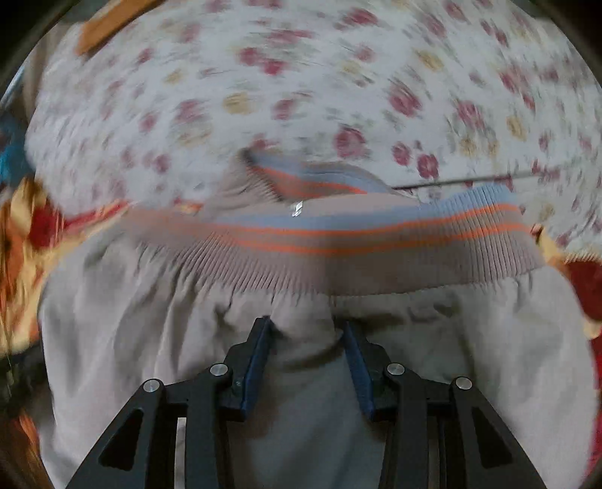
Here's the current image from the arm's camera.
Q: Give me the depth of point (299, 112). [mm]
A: about 157 mm
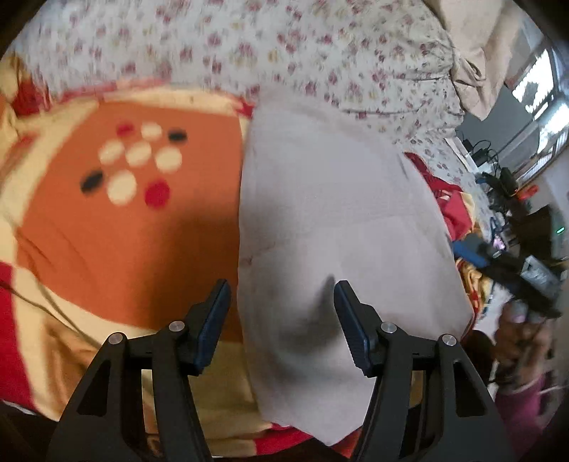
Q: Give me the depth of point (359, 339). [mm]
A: about 76 mm
